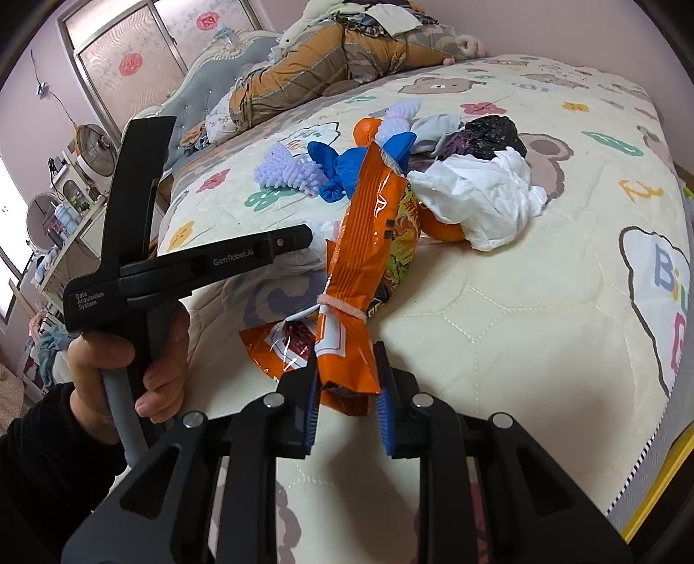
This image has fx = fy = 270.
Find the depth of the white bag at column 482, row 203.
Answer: Around 12.8 centimeters.
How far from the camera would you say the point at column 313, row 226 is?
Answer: Around 19.8 centimeters.
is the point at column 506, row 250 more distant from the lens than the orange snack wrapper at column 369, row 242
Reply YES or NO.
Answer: YES.
